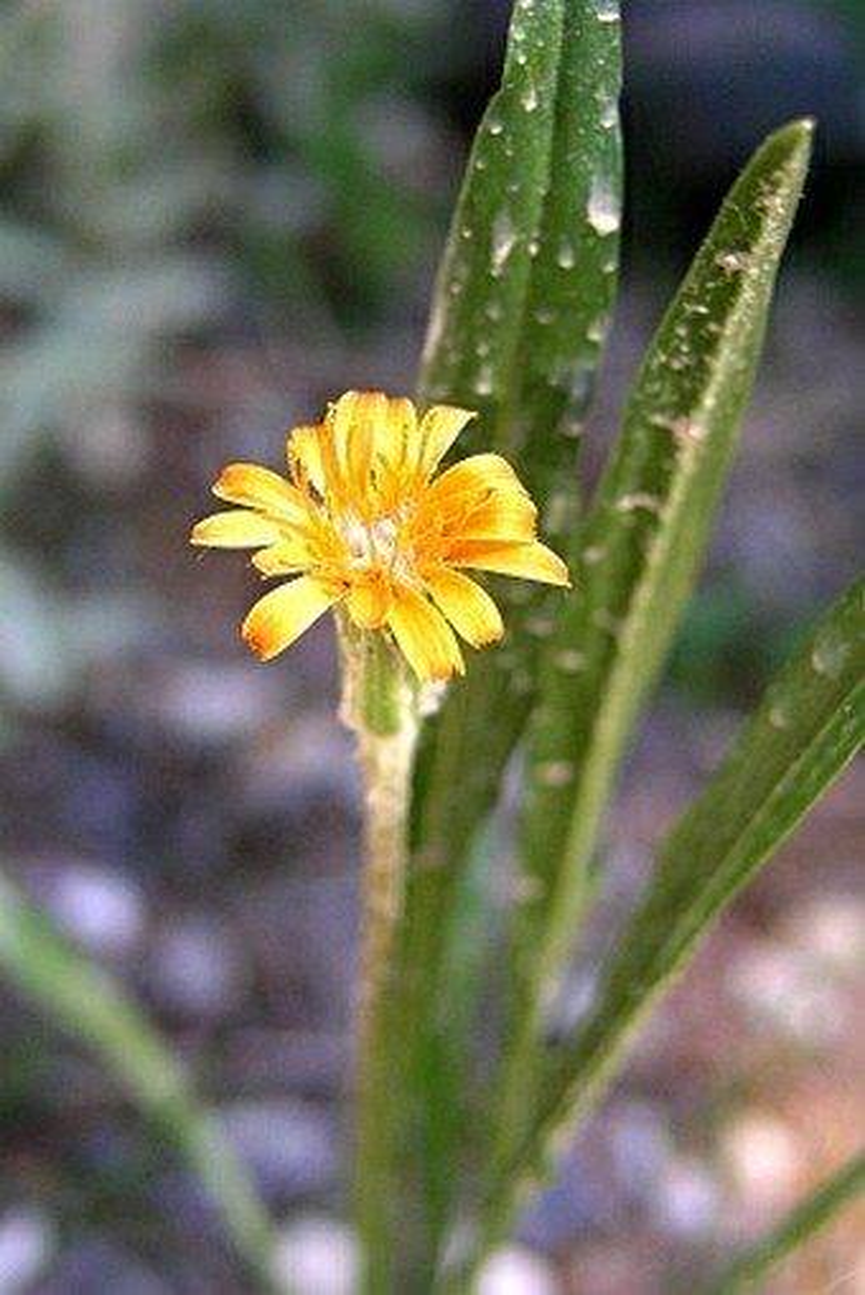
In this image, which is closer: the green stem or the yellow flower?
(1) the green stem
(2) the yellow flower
2

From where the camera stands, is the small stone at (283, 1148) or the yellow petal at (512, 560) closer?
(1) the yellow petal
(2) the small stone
1

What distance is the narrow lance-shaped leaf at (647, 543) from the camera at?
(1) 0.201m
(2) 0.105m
1

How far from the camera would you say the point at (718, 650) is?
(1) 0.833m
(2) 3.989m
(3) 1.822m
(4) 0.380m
4

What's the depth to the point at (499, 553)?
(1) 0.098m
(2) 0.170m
2

